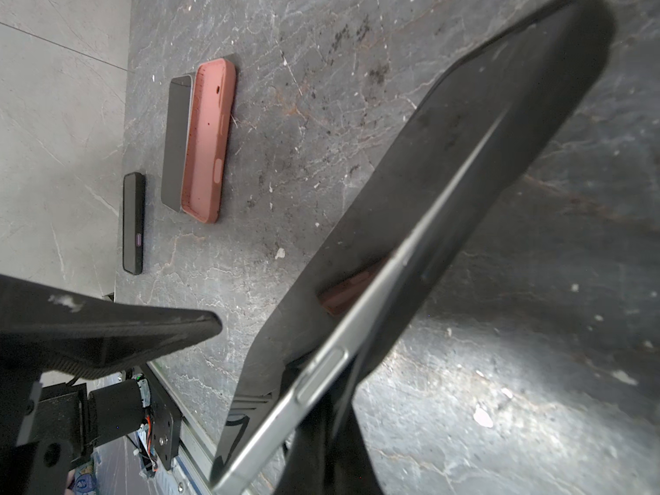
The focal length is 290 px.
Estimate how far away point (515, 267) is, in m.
0.128
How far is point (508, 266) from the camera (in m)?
0.129
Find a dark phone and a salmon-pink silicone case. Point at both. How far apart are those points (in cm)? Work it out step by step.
Dark phone: pixel (135, 180), depth ~ 44.9 cm
Salmon-pink silicone case: pixel (213, 138), depth ~ 30.5 cm
Gap across the image ~ 17.7 cm
Depth gap = 44.9 - 30.5 = 14.4 cm
Straight-line distance = sqrt(gap across the image**2 + depth gap**2) = sqrt(17.7**2 + 14.4**2) = 22.8 cm
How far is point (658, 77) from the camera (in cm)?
10.1
